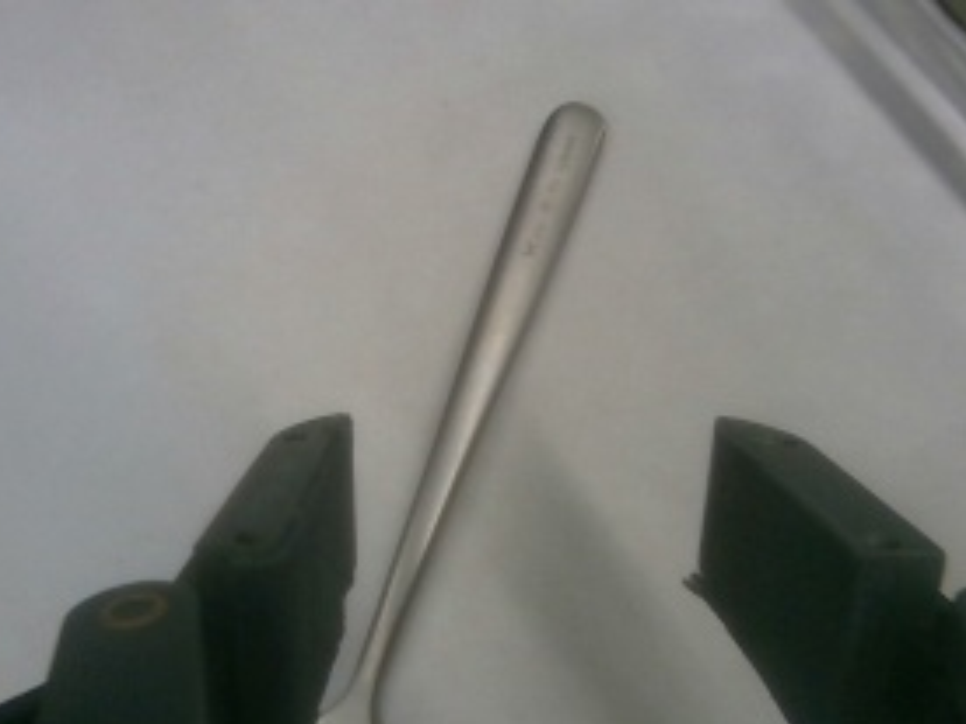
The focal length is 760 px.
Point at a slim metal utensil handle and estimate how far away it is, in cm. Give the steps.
Position in the image: (561, 162)
Endpoints: (368, 697), (583, 105)
Size in the image = √((583 - 368)² + (697 - 105)²) = 630 px
Real size ≈ 12.9 cm
Distance from the camera = focal length × real size / size in the image = 760 × 12.9 / 630 = 15.6 cm
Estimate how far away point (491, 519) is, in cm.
14.7
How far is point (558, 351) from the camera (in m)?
0.153
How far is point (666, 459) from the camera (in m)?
0.148
